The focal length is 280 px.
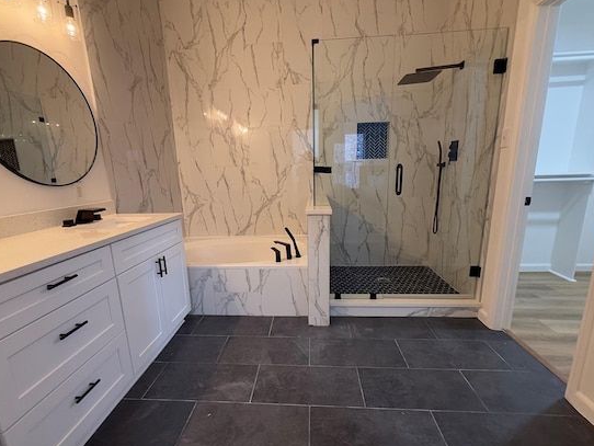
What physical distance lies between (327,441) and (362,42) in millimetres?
3313

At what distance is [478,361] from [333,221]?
1.89 meters

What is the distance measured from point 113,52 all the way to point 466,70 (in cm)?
297

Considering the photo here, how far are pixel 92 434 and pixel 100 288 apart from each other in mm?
687

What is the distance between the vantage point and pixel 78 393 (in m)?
1.15

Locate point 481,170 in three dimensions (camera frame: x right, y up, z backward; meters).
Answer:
(1.45, 0.41, -2.28)

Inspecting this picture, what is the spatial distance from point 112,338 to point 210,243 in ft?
5.95

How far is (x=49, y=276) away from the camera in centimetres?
103

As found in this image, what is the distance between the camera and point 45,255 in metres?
1.04

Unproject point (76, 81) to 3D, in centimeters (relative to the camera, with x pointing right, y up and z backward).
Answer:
(-152, 97, -191)

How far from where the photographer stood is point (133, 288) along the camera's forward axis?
1.53 meters

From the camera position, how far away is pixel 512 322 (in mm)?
2211

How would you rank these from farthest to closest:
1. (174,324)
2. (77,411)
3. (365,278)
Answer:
(365,278) → (174,324) → (77,411)

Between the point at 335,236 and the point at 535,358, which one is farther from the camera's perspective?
the point at 335,236

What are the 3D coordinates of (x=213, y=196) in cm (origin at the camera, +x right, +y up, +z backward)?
(-100, 30, -328)

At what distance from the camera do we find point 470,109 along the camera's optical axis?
2.50m

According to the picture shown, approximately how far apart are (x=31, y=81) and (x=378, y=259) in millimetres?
3321

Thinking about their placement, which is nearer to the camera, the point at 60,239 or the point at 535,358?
the point at 60,239

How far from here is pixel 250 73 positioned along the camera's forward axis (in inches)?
120

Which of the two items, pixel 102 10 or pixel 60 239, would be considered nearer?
pixel 60 239

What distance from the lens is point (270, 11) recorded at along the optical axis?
116 inches

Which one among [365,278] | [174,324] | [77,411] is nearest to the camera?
[77,411]

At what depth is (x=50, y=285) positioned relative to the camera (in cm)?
103
